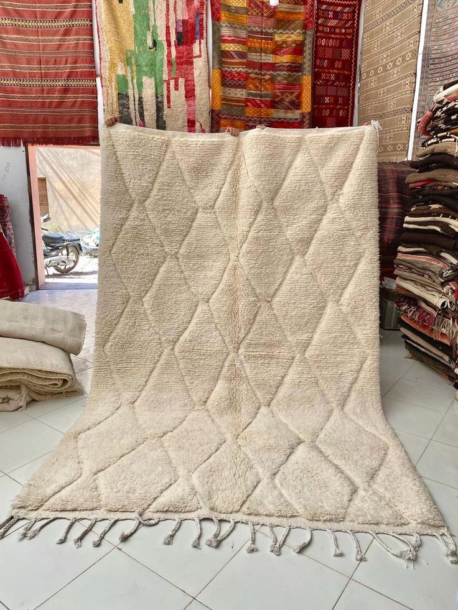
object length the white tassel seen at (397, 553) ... 0.21 m.
